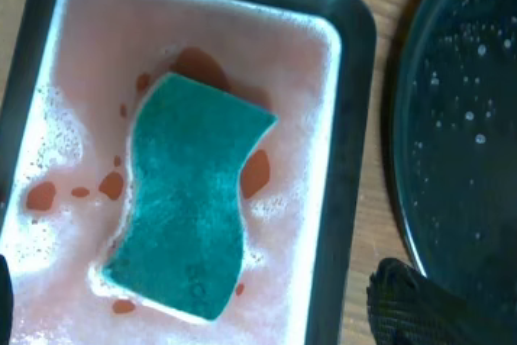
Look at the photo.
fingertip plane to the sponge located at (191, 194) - 0.131 metres
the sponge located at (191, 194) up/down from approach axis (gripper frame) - 0.073 metres down
